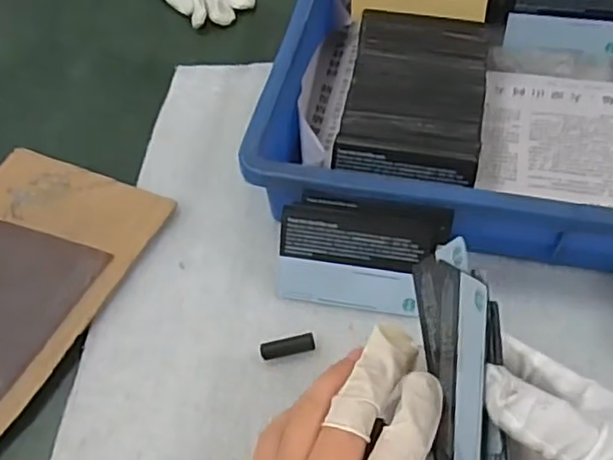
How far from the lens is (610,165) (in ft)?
1.407

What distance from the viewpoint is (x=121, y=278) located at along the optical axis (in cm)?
39.3

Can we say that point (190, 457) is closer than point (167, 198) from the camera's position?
Yes

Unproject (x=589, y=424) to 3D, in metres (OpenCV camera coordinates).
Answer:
(0.104, 0.072, 0.231)

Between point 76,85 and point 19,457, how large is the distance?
0.301 metres

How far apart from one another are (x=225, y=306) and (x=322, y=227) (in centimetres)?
7.6

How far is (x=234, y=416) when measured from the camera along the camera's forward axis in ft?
1.119

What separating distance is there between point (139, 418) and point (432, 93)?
26.3 cm

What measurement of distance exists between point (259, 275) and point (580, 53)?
0.306m

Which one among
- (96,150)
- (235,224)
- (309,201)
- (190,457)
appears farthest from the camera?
(96,150)

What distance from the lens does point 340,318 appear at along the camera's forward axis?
1.222ft

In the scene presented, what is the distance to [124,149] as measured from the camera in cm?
46.4

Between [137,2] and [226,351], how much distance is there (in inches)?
13.84

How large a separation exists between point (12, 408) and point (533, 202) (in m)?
0.306

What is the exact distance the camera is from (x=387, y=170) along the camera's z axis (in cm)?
38.4

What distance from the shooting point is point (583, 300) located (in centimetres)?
37.6

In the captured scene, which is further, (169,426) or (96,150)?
(96,150)

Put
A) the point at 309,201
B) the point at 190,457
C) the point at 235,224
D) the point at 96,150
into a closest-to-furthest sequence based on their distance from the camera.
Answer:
the point at 190,457 < the point at 309,201 < the point at 235,224 < the point at 96,150

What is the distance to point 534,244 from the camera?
0.365 m

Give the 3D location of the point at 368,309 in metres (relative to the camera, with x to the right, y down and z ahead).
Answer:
(0.036, 0.047, 0.374)

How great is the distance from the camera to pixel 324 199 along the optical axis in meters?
0.365

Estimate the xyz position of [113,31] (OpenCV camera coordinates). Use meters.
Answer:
(-0.164, -0.167, 0.554)
